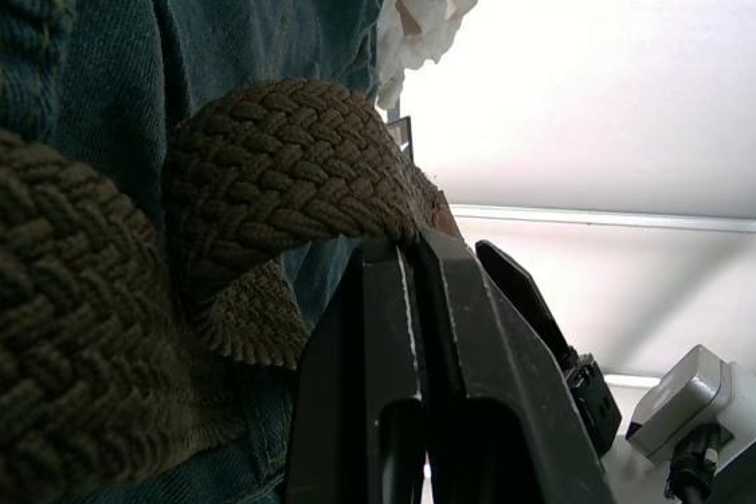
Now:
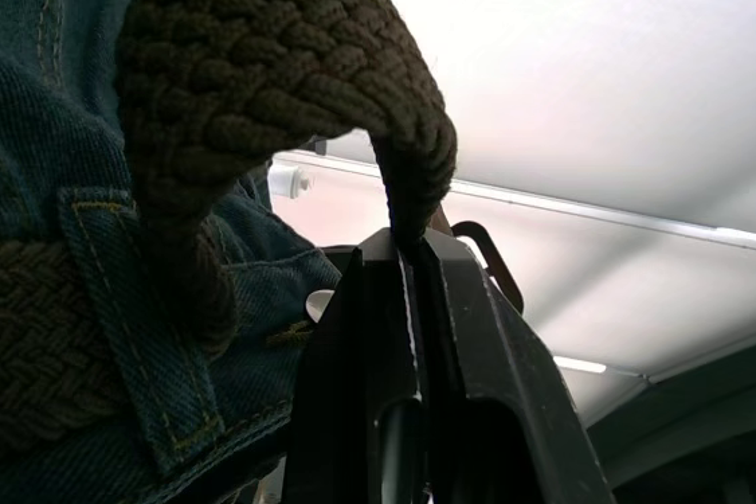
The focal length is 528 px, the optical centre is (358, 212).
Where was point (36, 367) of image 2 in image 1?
hidden
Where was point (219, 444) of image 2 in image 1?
on the gripper
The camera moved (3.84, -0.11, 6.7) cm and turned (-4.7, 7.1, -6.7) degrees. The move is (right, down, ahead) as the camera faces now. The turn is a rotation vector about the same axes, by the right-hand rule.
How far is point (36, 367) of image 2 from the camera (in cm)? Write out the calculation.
Match in image 1: hidden, so can't triangulate
Depth by eye ~ 7.3 cm
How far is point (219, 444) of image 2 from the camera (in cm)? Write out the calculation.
Match in image 1: it moves with the camera, so can't triangulate
Depth by eye ~ 9.3 cm
